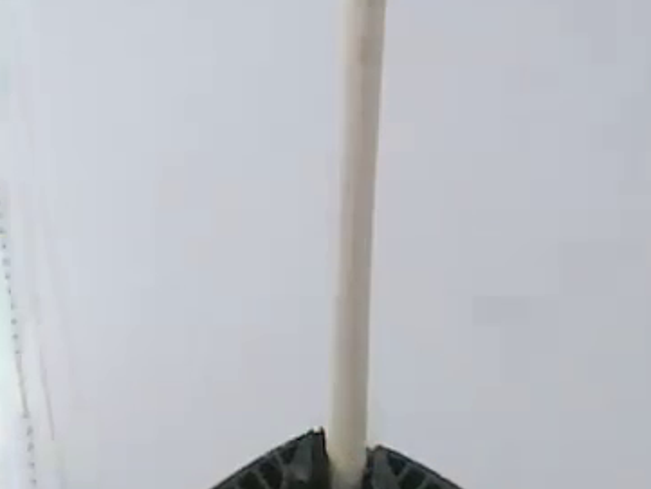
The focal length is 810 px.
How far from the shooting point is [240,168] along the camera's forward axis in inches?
23.85

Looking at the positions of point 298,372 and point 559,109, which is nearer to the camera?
point 559,109

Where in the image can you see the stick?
(356, 134)

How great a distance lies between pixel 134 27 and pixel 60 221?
17.4 cm

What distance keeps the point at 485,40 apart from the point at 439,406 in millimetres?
226

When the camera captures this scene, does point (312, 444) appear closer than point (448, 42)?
Yes

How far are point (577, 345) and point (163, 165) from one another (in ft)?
1.183

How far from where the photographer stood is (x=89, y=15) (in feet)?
2.379

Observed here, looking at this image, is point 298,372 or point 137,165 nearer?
point 298,372

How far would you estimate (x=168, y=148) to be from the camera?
654 mm

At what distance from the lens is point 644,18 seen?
1.440 feet

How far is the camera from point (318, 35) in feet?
1.896

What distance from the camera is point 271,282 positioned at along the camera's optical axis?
579 millimetres

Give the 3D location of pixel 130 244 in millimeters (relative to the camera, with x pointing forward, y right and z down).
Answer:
(669, -154, 1)

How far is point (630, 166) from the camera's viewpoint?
1.426 ft

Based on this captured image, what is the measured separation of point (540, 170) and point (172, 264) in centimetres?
30.3

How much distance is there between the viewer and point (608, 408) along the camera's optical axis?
1.413 ft

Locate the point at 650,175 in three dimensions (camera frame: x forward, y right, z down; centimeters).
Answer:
(42.8, 17.5, -3.7)
